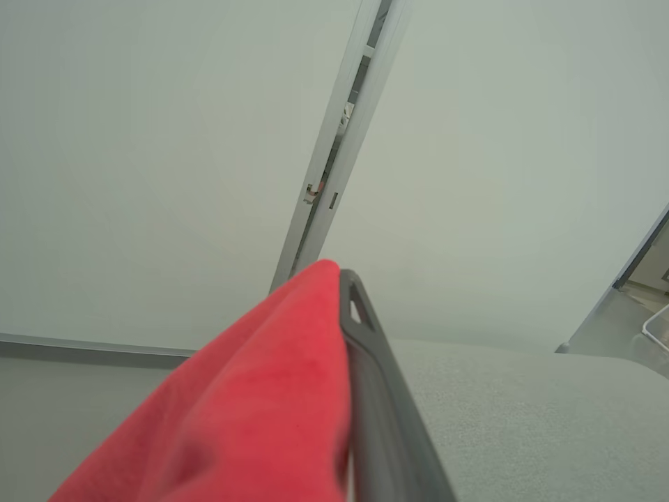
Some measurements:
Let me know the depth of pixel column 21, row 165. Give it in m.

0.498 m

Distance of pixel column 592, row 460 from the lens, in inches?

16.5 in

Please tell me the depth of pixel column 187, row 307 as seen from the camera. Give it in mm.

689 mm

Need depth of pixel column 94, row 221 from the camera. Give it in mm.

565 mm

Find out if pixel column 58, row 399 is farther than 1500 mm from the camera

nope

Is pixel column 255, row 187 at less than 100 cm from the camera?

yep

